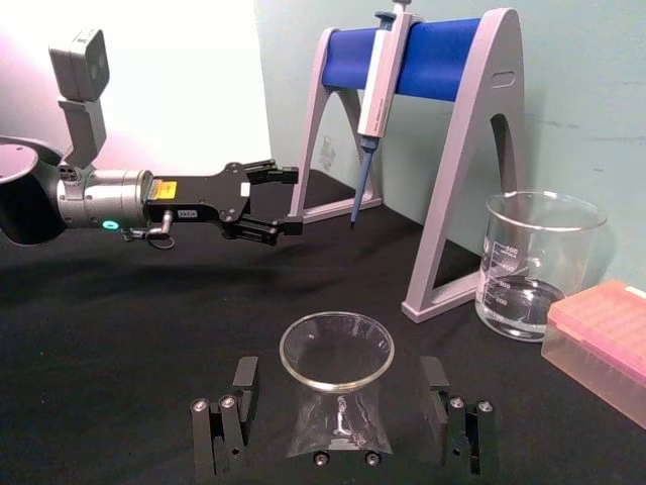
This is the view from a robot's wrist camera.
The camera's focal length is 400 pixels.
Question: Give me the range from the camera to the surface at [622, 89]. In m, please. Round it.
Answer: 0.32 m.

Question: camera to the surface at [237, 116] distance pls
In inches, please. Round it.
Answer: Estimated at 41 in.

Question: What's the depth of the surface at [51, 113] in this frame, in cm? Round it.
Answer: Roughly 87 cm.

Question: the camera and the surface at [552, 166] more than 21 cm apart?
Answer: yes

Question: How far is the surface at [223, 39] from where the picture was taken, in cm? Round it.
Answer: 95 cm.

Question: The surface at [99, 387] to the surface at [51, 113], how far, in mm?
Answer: Approximately 789 mm.

